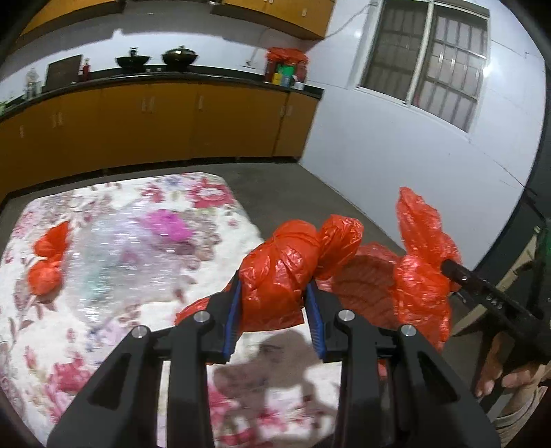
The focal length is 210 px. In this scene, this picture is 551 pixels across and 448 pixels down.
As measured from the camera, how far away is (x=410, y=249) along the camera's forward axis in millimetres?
194

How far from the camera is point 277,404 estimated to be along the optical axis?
16.3 centimetres

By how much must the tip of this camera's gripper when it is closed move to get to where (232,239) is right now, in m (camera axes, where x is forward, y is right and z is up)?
(0.220, -0.070, 0.010)

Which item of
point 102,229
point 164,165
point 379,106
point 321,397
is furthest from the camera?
point 164,165

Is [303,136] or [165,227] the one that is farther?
[303,136]

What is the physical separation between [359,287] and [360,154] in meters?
1.470

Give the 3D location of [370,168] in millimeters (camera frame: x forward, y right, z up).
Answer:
(1551, 780, 457)

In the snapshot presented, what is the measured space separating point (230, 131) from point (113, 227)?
162.0 centimetres

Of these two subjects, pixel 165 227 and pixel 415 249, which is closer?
pixel 415 249

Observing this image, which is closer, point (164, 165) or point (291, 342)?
point (291, 342)

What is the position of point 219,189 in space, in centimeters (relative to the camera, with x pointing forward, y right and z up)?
(47.4, -12.7, 8.3)

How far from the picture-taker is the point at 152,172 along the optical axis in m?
1.429

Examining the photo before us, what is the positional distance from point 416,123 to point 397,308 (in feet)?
5.033

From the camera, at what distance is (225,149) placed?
172.0 centimetres

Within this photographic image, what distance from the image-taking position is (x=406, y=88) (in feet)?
4.062

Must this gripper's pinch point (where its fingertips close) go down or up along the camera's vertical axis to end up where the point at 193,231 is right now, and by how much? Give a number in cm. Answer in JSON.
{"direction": "up", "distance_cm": 2.4}

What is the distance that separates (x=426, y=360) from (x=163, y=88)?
66.94 inches

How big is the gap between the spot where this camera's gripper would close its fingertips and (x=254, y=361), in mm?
138

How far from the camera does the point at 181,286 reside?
254 mm

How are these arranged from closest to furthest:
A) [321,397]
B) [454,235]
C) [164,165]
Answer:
[321,397], [454,235], [164,165]

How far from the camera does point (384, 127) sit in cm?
135.9

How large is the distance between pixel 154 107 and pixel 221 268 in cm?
148.9

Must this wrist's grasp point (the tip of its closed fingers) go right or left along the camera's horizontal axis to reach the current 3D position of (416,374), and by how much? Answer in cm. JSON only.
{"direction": "right", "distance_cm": 4.4}

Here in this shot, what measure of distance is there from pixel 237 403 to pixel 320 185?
193.3 cm

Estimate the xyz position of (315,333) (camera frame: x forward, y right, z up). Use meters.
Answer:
(0.077, 0.017, -0.044)

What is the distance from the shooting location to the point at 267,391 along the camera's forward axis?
17.3 cm

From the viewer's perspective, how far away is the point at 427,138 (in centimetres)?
108.7
